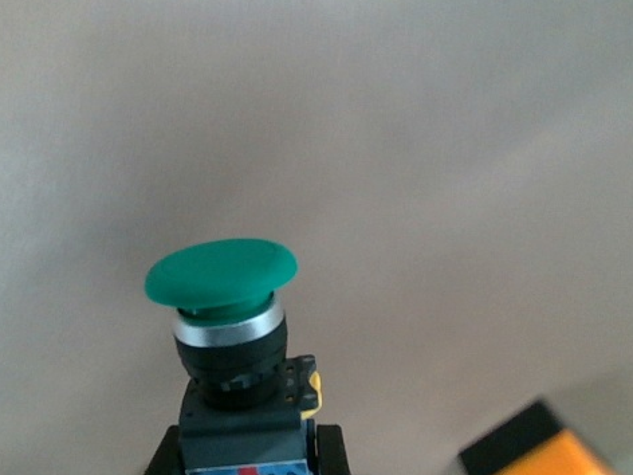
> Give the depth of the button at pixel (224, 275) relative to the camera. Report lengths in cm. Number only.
12.3
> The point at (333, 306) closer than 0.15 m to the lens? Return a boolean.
false
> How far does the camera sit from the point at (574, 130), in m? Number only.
0.267
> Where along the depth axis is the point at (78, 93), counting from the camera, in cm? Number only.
23.9
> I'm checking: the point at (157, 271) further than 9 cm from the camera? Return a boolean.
true
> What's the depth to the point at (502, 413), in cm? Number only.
34.6
